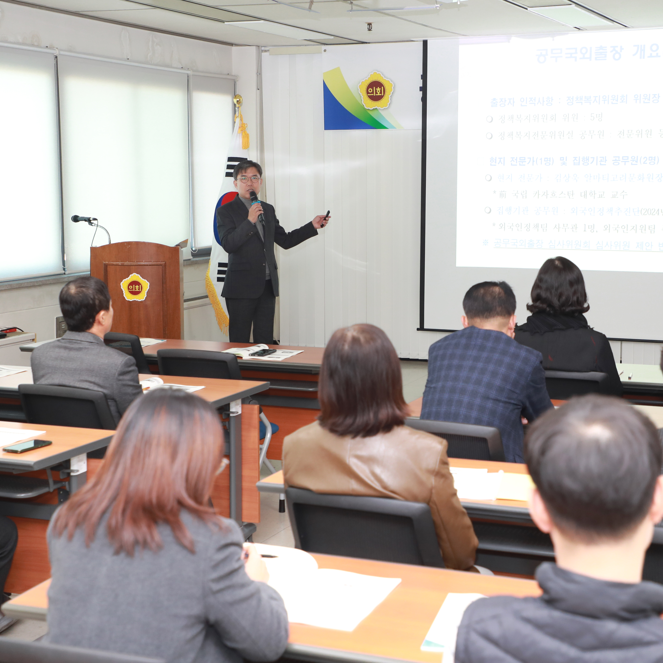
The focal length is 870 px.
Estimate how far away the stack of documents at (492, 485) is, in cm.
224.6
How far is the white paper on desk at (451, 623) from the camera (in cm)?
151.7
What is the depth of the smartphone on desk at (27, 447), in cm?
265.6
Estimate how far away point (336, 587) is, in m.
1.67
